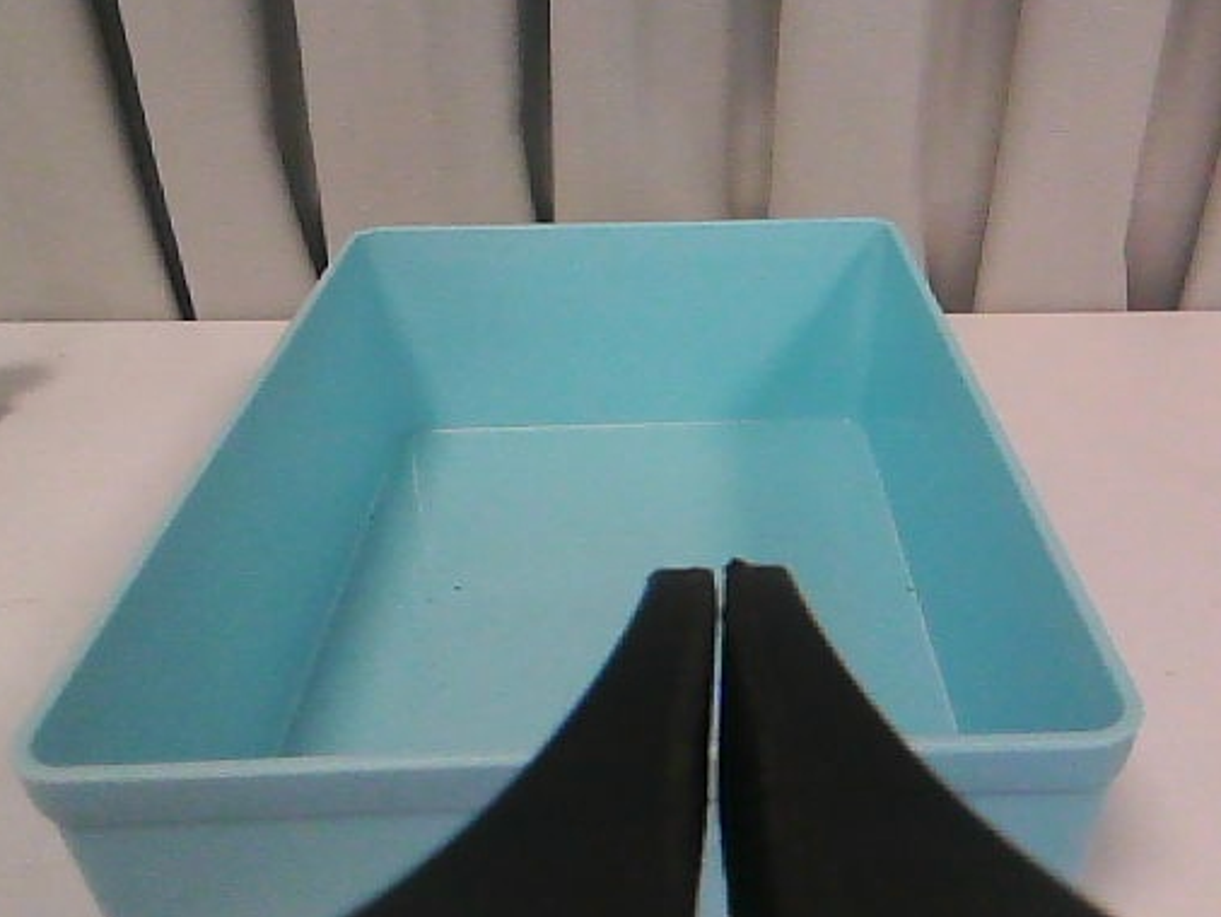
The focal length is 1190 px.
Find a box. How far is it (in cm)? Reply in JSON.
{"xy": [580, 244], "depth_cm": 53.1}
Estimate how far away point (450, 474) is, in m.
0.53
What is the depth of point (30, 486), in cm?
53.4
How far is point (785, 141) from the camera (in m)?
0.64
